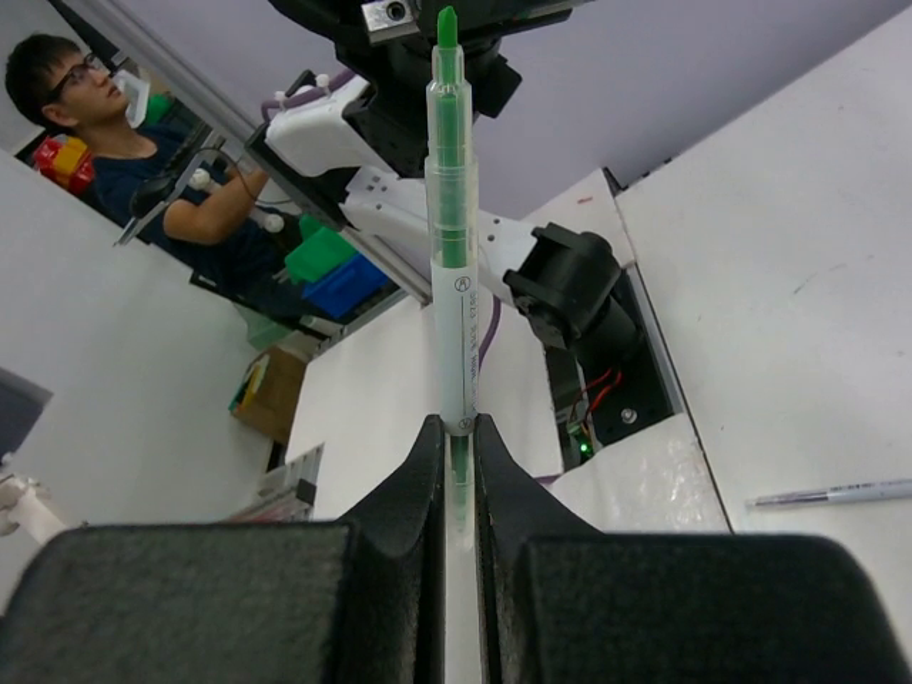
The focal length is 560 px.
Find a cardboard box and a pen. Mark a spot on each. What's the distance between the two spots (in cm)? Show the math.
Cardboard box: at (264, 405), depth ~ 235.6 cm
Pen: at (859, 495), depth ~ 34.9 cm
Offset in the image plane ~ 111.1 cm
Depth offset = 235.6 - 34.9 = 200.7 cm
Total distance = sqrt(offset in the image plane**2 + depth offset**2) = sqrt(111.1**2 + 200.7**2) = 229.4 cm
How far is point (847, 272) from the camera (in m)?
0.438
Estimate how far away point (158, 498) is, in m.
2.058
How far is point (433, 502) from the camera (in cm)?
8.8
